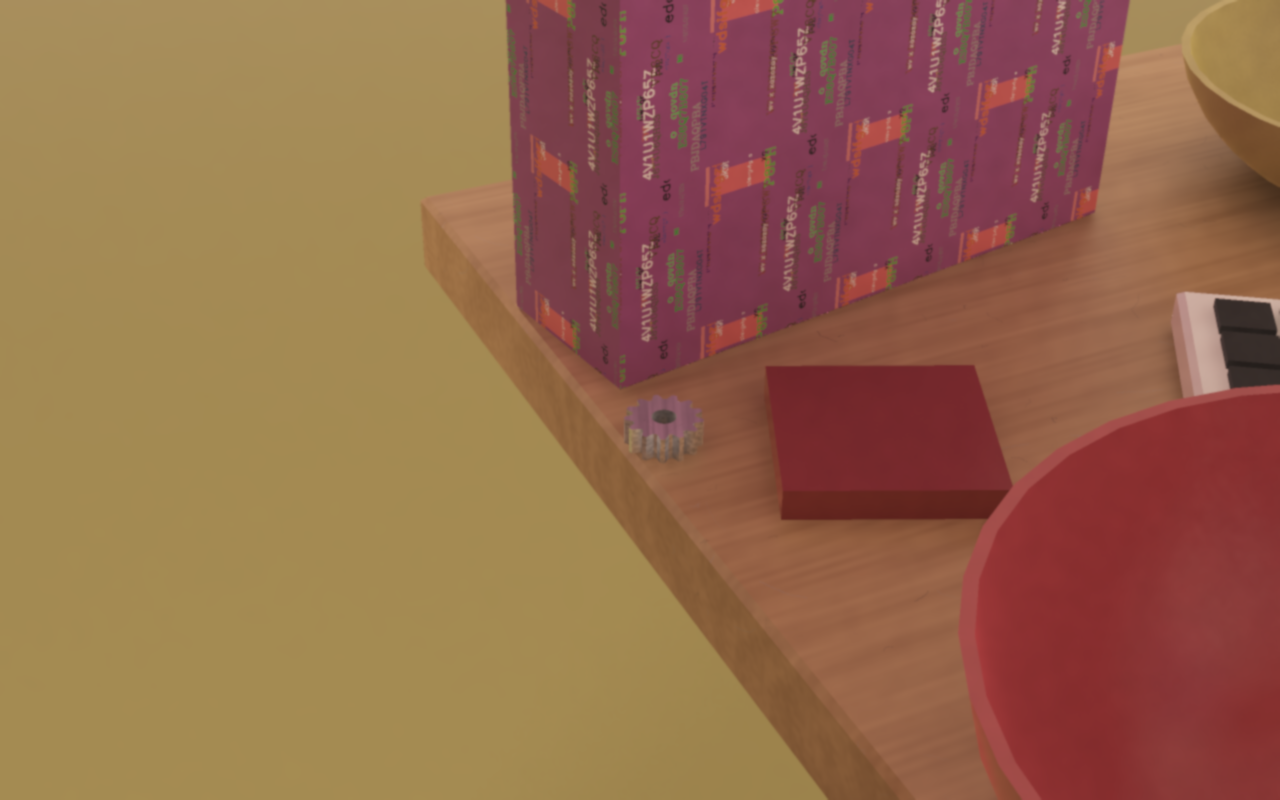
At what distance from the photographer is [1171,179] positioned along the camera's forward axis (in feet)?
2.09

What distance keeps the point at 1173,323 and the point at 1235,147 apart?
93 millimetres

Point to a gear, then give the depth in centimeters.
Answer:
[663, 428], 49.1 centimeters

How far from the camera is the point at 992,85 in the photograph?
1.812 ft

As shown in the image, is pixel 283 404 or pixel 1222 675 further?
pixel 283 404

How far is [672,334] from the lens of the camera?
0.52 meters

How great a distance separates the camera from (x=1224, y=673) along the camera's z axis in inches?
15.59

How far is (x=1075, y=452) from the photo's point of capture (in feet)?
1.23

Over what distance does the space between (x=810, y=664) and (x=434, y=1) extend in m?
2.42

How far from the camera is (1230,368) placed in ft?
1.65

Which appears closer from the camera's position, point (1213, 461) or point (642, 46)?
point (1213, 461)

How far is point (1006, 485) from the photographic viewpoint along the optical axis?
46.8 cm

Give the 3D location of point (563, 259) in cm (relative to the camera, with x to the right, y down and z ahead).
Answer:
(-2.2, -4.1, 52.4)

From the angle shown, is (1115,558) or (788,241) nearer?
(1115,558)

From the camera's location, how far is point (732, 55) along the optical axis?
19.11 inches

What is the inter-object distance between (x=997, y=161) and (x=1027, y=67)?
0.102 feet

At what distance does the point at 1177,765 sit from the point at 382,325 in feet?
5.29

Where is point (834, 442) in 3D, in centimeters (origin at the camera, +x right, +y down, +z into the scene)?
(5.2, 1.1, 48.3)
